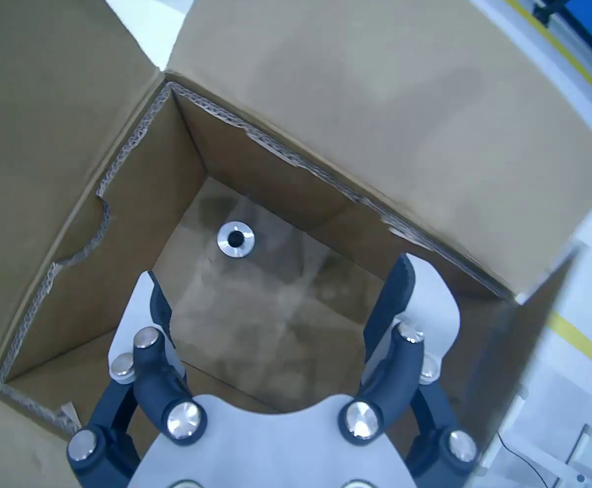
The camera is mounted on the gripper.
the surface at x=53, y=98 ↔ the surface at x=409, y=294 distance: 18.0 centimeters
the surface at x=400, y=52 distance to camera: 14.4 centimeters
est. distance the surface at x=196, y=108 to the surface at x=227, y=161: 6.5 centimeters
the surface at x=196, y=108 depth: 16.0 centimeters
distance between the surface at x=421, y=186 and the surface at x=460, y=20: 10.5 centimeters
